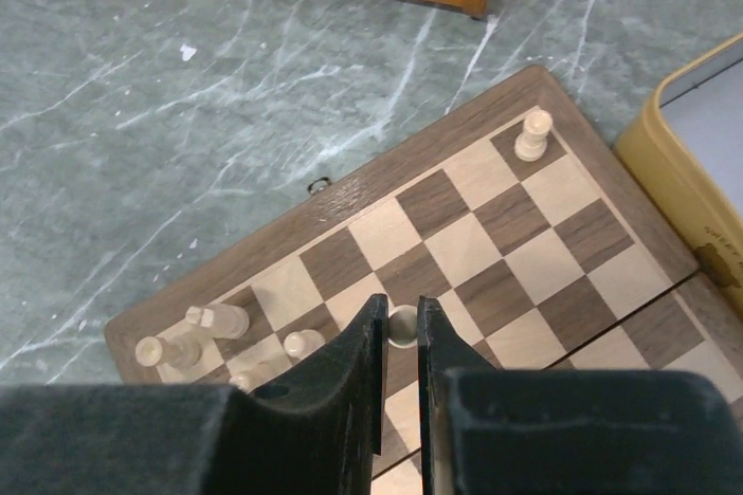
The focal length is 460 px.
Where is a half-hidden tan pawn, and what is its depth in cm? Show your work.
Position in the image: (159, 351)
Edge pixels: (136, 354), (201, 350)
Size in pixels = √((201 - 136)² + (354 - 350)²) = 65 px
Real size ≈ 3.2 cm
Distance = focal length × real size / size in pixels = 460 × 3.2 / 65 = 22.6 cm
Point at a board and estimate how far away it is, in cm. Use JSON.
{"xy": [536, 242], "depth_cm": 24.1}
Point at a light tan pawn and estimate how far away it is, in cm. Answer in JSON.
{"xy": [539, 121], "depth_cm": 22.3}
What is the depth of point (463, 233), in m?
0.24
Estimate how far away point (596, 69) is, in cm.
28.6
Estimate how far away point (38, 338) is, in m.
0.28
